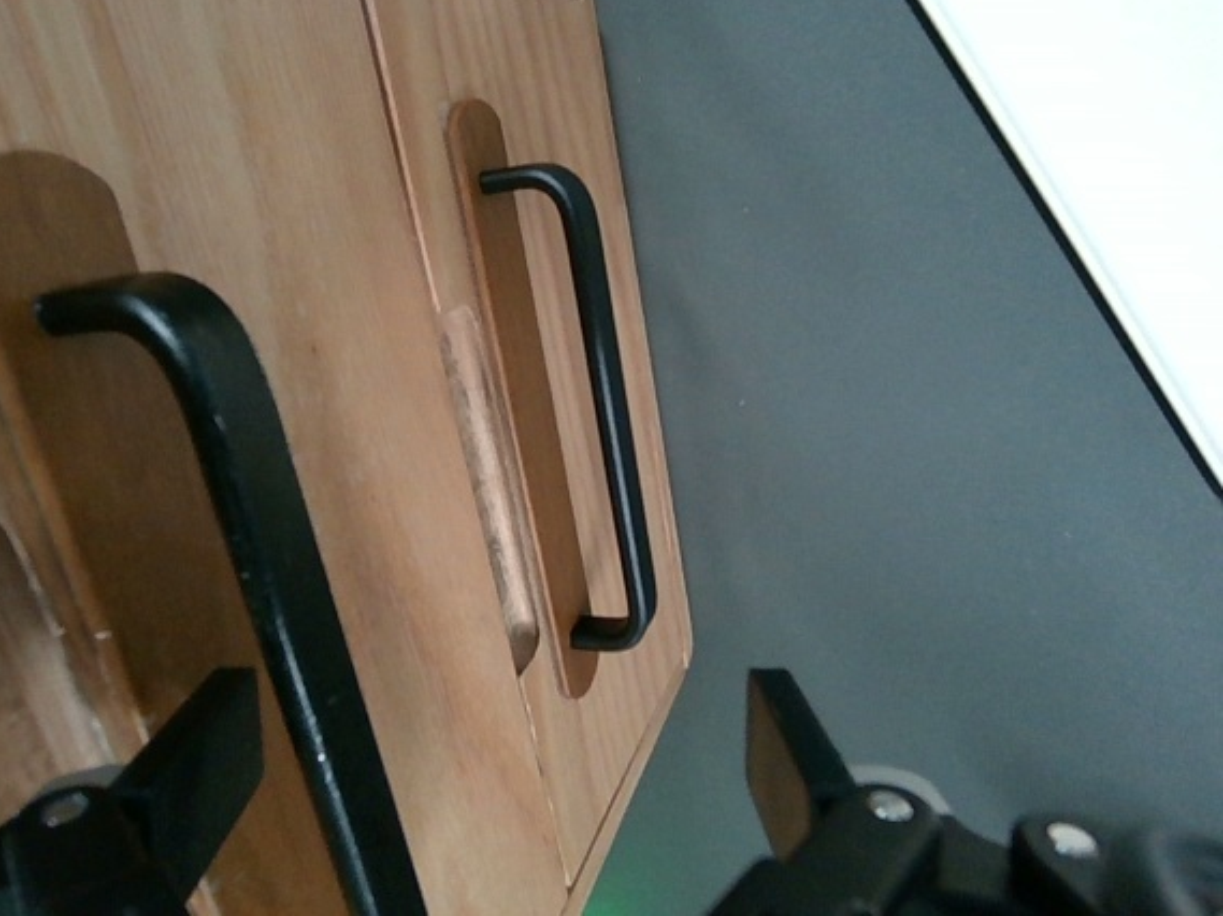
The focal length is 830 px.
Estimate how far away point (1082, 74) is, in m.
0.29
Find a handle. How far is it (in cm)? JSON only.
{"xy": [170, 315], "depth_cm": 12.0}
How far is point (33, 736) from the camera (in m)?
0.13
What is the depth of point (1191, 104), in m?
0.28
